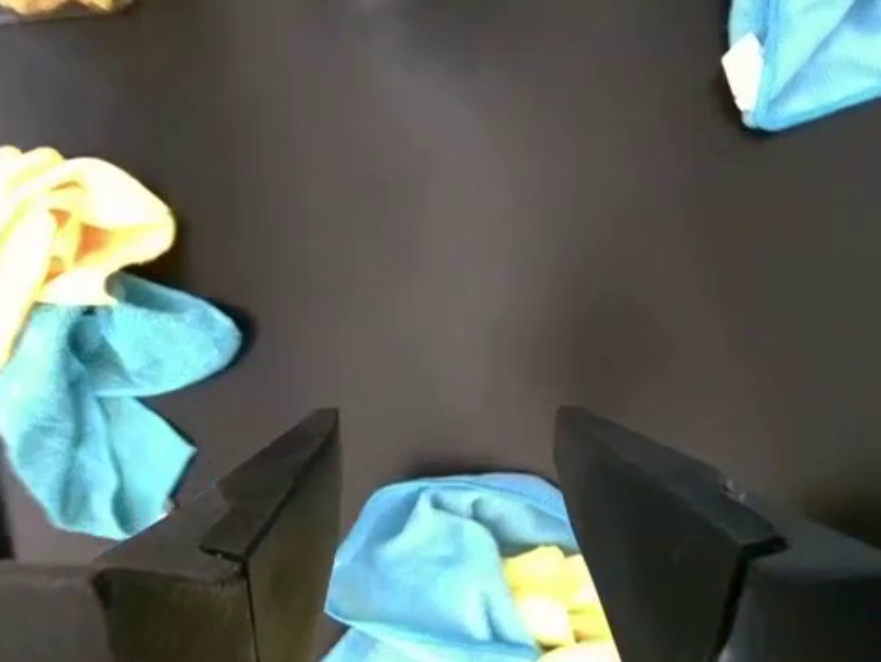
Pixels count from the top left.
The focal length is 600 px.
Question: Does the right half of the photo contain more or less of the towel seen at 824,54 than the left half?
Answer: More.

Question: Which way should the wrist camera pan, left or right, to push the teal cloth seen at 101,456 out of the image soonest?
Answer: Right.

